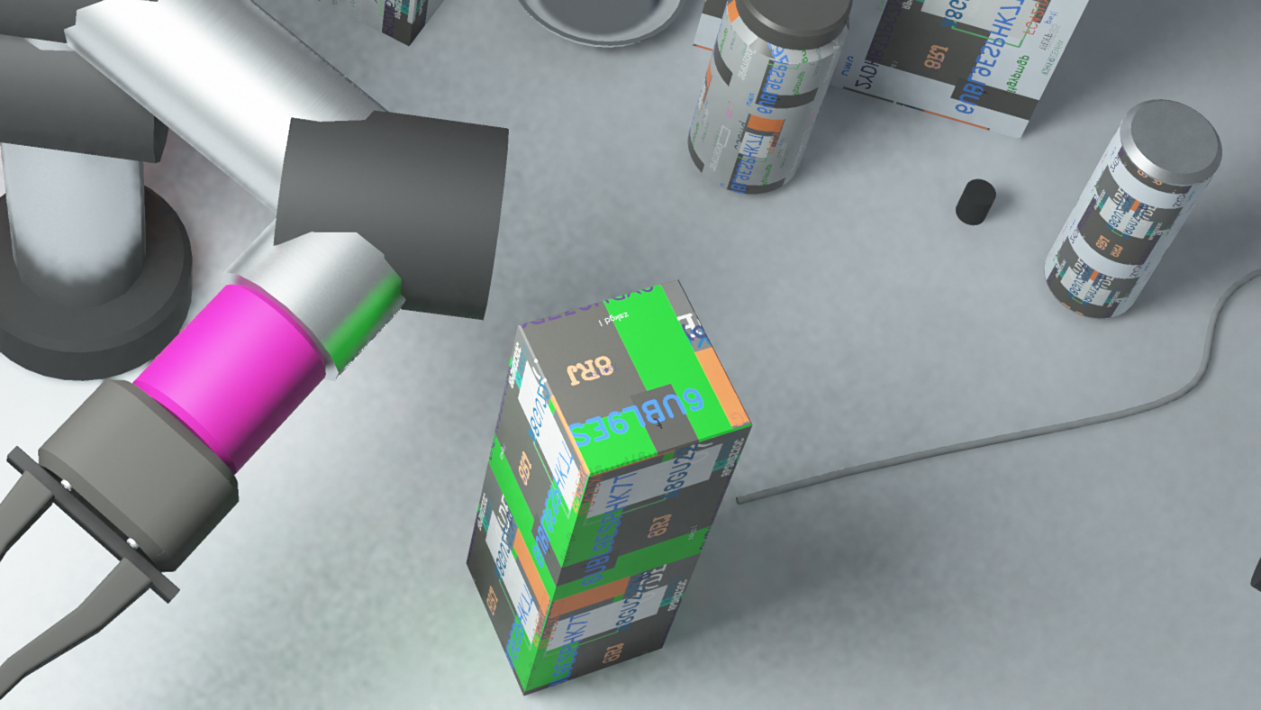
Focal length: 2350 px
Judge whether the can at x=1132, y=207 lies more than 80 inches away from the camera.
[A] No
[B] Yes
[A]
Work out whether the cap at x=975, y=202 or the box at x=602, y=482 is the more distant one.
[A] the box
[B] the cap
[B]
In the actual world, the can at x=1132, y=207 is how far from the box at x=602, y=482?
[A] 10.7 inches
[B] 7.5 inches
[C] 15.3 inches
[C]
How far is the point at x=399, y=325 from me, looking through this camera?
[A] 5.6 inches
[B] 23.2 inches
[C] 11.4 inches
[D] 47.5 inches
[D]
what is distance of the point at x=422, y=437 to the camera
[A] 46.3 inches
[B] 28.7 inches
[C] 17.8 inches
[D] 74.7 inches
[A]
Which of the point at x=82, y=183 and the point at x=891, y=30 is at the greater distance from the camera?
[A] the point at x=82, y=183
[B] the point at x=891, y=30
[B]
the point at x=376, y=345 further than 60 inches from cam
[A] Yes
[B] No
[B]
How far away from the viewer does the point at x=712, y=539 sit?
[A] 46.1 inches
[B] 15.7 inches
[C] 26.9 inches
[A]
